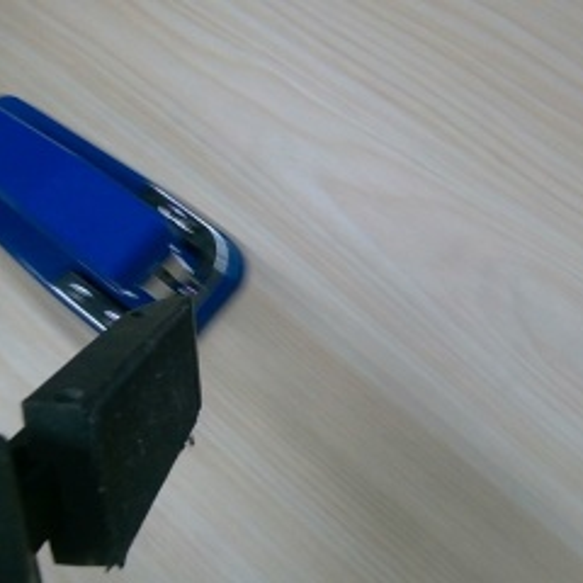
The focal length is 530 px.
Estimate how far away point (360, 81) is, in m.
0.239
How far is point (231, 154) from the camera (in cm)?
22.6
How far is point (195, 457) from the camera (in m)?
0.187
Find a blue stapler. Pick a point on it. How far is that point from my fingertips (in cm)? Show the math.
Where the fingertips would meet: pixel (398, 321), depth ~ 11.2 cm
Blue stapler: pixel (115, 246), depth ~ 18.0 cm
Forward = object depth - fingertip depth = 18.0 - 11.2 = 6.8 cm
Right of the fingertips ~ -9.1 cm
Down from the fingertips ~ -2.2 cm
Distance = sqrt(forward**2 + right**2 + down**2) = sqrt(6.8**2 + (-9.1)**2 + (-2.2)**2) = 11.6 cm
